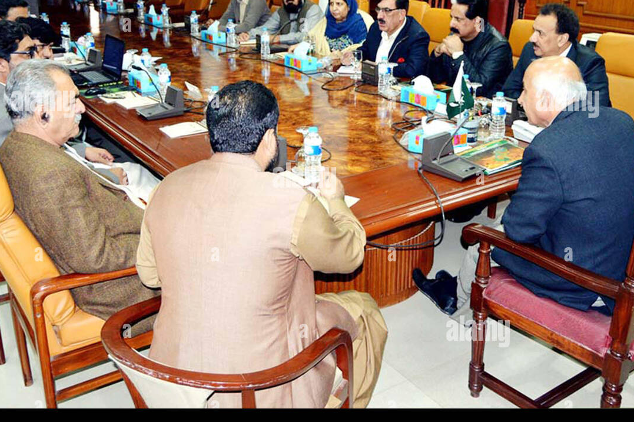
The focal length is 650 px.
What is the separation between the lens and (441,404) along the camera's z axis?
2050 mm

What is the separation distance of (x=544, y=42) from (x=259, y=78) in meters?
1.48

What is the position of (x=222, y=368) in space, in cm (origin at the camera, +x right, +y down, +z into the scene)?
(-19, 33, 135)

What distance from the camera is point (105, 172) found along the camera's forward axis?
2.41 m

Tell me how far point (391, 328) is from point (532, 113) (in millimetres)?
959

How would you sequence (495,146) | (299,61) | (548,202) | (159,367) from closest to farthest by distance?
(159,367)
(548,202)
(495,146)
(299,61)

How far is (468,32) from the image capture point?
3.38 meters

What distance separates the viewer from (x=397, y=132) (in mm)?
2610

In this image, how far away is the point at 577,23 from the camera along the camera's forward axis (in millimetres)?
2986

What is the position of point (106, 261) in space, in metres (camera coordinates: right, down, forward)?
(-0.55, 0.13, 1.70)

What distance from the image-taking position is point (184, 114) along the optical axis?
2.89 meters

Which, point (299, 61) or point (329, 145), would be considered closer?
point (329, 145)

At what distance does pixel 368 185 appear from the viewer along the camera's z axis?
6.83ft

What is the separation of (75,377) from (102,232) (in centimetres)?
77

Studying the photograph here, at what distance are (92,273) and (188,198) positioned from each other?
53 centimetres

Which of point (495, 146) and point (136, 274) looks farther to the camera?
point (495, 146)

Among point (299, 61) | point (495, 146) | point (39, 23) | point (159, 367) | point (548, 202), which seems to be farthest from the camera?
point (299, 61)

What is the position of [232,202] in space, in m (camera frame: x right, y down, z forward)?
(-0.16, -0.02, 1.27)

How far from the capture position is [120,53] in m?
3.56

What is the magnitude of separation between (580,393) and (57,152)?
1.74m

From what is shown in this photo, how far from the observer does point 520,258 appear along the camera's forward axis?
75.0 inches

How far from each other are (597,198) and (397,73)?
209 centimetres

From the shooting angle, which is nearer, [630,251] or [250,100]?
[250,100]
